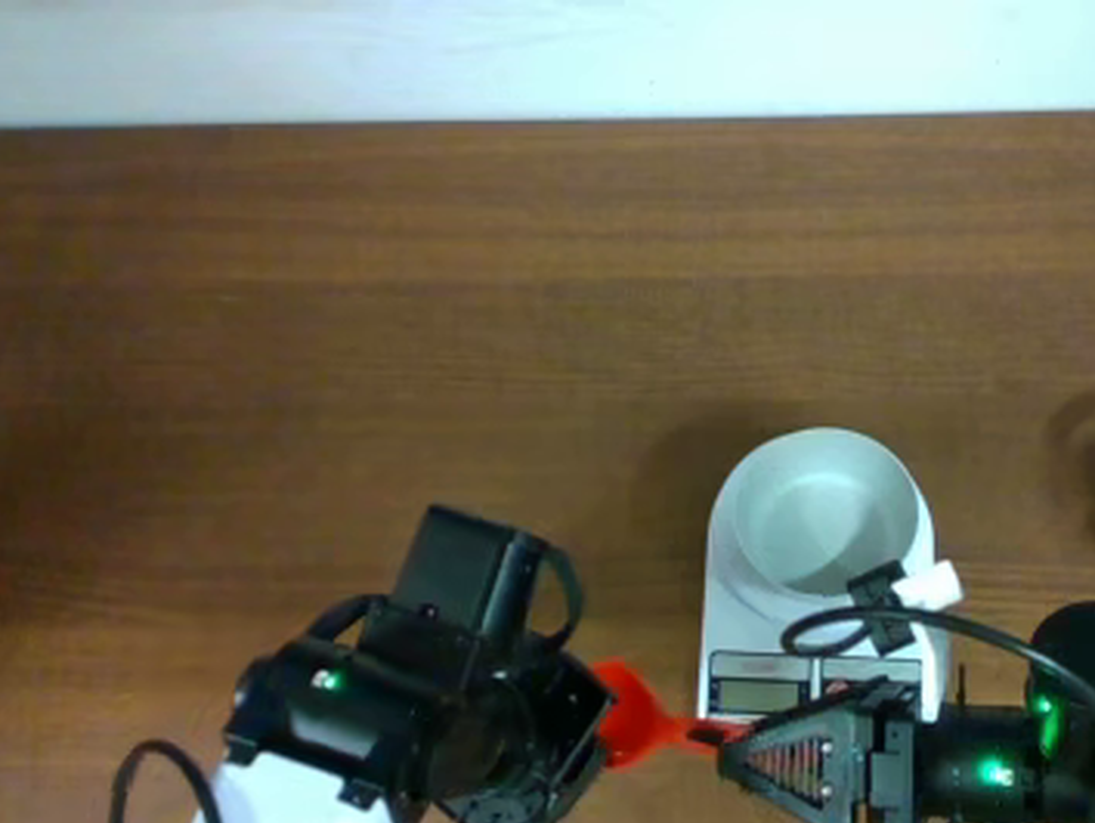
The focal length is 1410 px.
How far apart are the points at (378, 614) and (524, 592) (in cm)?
6.5
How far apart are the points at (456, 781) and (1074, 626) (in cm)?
26.9
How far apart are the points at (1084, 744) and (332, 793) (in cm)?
31.1
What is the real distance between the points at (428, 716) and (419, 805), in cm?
4.5
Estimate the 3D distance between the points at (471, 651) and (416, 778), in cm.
6.6
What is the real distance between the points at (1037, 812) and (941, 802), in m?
0.046
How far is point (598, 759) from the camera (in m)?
0.712
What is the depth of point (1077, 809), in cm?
65.1
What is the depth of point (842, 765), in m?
0.666
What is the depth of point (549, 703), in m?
0.699
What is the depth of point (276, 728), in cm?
52.3
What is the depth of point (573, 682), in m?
0.699
